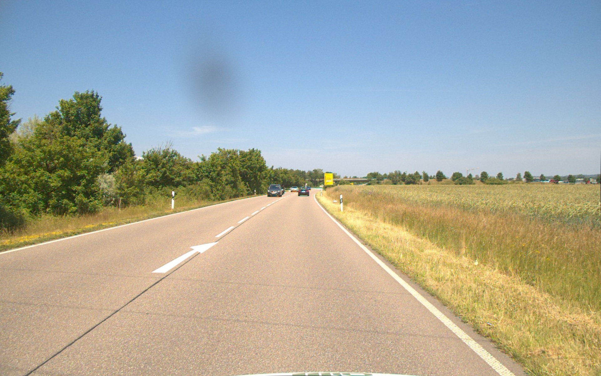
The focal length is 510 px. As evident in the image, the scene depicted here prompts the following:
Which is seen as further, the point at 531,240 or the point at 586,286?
the point at 531,240

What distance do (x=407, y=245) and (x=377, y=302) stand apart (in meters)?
6.38

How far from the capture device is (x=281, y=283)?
26.4 ft

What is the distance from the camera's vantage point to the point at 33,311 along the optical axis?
605 centimetres

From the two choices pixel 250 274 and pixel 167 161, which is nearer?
pixel 250 274

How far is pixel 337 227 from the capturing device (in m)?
18.9

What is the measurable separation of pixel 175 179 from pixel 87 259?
34573mm

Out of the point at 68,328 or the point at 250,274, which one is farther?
the point at 250,274

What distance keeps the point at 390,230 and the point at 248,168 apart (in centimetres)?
6212

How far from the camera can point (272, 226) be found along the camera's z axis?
61.9 feet

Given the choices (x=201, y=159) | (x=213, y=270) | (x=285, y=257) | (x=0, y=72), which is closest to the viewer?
(x=213, y=270)

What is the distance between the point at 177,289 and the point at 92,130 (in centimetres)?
3494

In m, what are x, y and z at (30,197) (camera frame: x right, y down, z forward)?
(-12.06, 0.51, 22.17)

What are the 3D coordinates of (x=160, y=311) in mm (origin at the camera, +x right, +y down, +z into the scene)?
(-1748, 1448, 6083)

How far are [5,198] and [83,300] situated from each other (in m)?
15.7

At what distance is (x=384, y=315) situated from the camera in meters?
6.09

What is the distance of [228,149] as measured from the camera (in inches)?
2527

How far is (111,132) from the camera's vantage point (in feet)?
132

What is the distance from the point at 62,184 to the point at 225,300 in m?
19.0

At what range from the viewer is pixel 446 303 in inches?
266

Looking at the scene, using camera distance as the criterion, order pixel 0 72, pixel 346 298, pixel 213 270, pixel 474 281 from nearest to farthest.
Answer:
1. pixel 346 298
2. pixel 474 281
3. pixel 213 270
4. pixel 0 72

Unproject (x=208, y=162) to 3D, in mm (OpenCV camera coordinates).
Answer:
(-10045, -2197, 52357)

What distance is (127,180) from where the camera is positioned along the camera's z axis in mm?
34702
